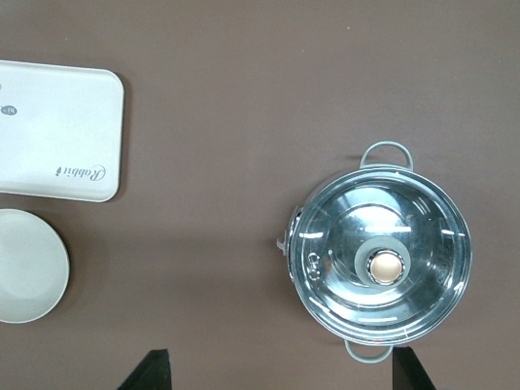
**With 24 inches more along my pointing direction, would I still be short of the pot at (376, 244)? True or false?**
false

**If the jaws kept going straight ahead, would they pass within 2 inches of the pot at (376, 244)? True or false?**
false

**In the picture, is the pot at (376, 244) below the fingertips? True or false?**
false

